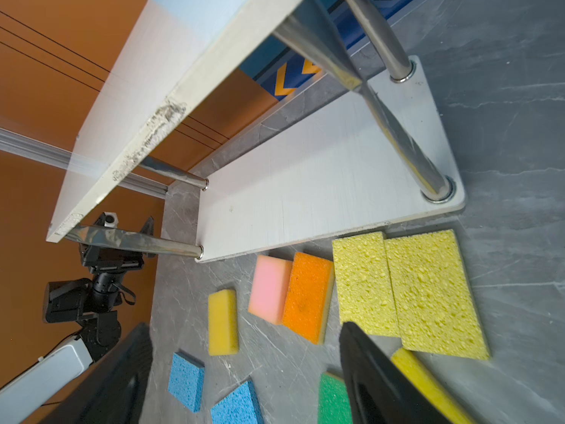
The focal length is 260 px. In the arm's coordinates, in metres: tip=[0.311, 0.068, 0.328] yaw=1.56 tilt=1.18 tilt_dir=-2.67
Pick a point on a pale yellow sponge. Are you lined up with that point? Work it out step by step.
Pale yellow sponge: at (365, 298)
Where the gripper would land, going straight down: (450, 333)
Error right in the image ≈ -0.082 m
Error up in the image ≈ 0.039 m
Image right, in the arm's axes = (cos(yaw), sin(yaw)) = (cos(1.56), sin(1.56)) = (0.011, 1.000)
Image up, in the arm's axes = (-sin(yaw), cos(yaw)) = (-1.000, 0.011)
Move = error right × image right + error up × image up = -0.082 × (0.011, 1.000) + 0.039 × (-1.000, 0.011) = (-0.040, -0.082) m
Target = tip + move = (0.311, 0.068) + (-0.040, -0.082) = (0.271, -0.014) m
Length of the move = √((-0.040)² + (-0.082)²) = 0.091 m
Lined up (within 0.02 m)? 0.091 ≥ 0.02, so no
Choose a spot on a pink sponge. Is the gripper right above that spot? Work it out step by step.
Pink sponge: at (272, 274)
Where the gripper would land, going straight down: (450, 333)
Error right in the image ≈ -0.234 m
Error up in the image ≈ 0.088 m
Image right, in the arm's axes = (cos(yaw), sin(yaw)) = (cos(1.56), sin(1.56)) = (0.011, 1.000)
Image up, in the arm's axes = (-sin(yaw), cos(yaw)) = (-1.000, 0.011)
Move = error right × image right + error up × image up = -0.234 × (0.011, 1.000) + 0.088 × (-1.000, 0.011) = (-0.091, -0.233) m
Target = tip + move = (0.311, 0.068) + (-0.091, -0.233) = (0.220, -0.165) m
Length of the move = √((-0.091)² + (-0.233)²) = 0.250 m
Lined up (within 0.02 m)? 0.250 ≥ 0.02, so no
